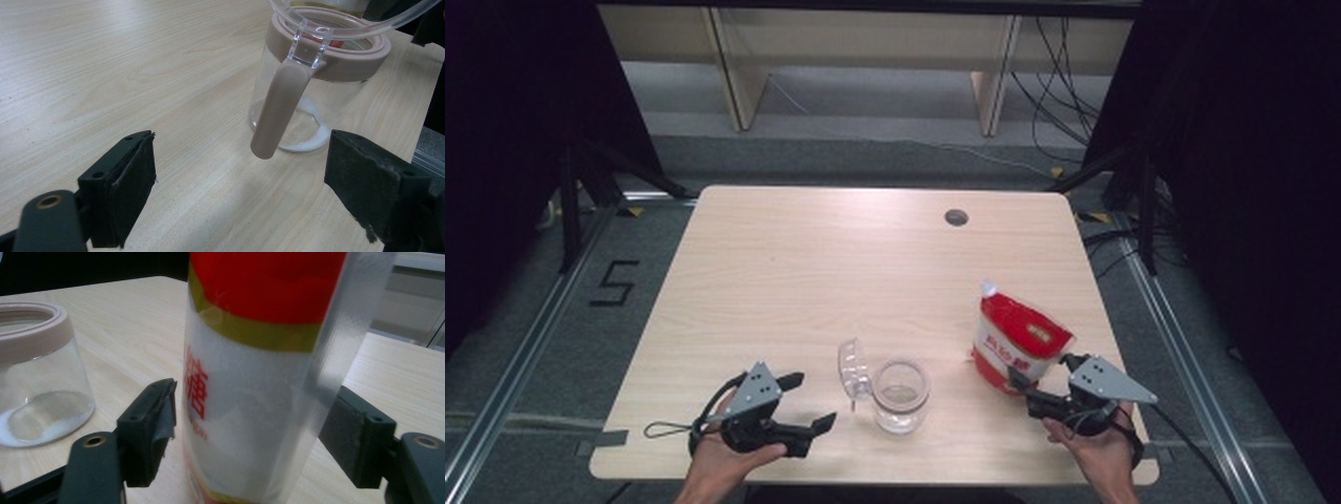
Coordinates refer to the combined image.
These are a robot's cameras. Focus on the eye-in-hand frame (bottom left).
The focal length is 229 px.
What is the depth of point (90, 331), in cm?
36.3
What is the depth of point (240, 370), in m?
0.066
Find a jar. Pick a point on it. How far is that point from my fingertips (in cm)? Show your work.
Where the fingertips would meet: pixel (240, 395), depth ≈ 11.2 cm
Jar: pixel (37, 372), depth ≈ 15.6 cm
Forward = object depth - fingertip depth = 15.6 - 11.2 = 4.4 cm
Right of the fingertips ≈ -13.6 cm
Down from the fingertips ≈ -1.3 cm
Straight-line distance = sqrt(forward^2 + right^2 + down^2) = sqrt(4.4^2 + (-13.6)^2 + (-1.3)^2) = 14.4 cm
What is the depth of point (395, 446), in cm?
6.9
